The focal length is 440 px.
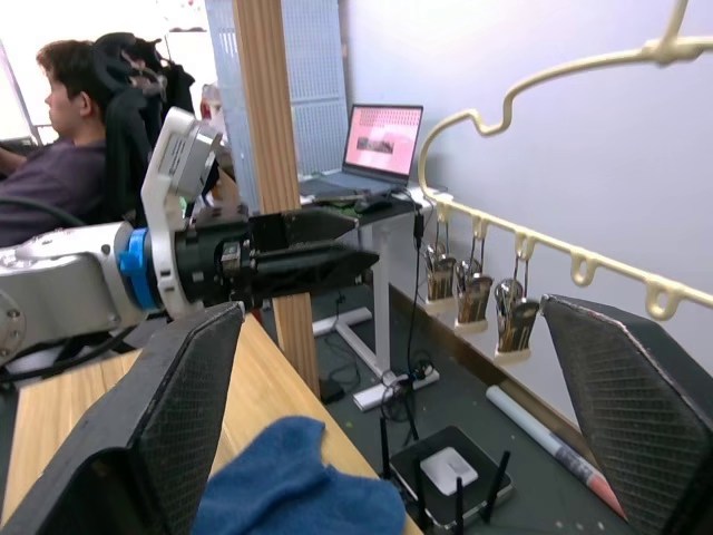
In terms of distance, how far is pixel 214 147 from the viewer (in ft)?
0.777

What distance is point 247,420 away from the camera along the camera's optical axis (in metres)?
0.438

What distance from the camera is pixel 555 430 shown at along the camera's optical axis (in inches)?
44.67

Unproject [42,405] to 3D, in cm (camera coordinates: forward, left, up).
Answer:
(48.0, 34.9, -15.3)

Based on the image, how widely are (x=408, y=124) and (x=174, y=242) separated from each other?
3.633ft

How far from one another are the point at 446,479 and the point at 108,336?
36.60 inches

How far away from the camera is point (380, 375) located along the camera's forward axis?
1.380 metres

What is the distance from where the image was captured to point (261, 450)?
0.390m

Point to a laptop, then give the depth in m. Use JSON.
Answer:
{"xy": [379, 138], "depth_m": 1.352}

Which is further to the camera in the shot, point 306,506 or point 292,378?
point 292,378

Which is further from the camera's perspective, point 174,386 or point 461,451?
point 461,451

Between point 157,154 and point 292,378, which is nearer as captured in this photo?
point 157,154

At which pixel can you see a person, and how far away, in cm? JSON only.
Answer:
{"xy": [66, 123], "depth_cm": 106.0}

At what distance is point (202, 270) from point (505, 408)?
1.173m

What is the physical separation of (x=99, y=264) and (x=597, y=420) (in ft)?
0.770

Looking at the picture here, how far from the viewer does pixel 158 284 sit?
22.5 centimetres

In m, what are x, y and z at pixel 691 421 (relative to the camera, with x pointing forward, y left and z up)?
(0.061, -0.047, -0.022)

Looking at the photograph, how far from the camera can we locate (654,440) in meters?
0.066

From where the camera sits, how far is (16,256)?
0.227 metres
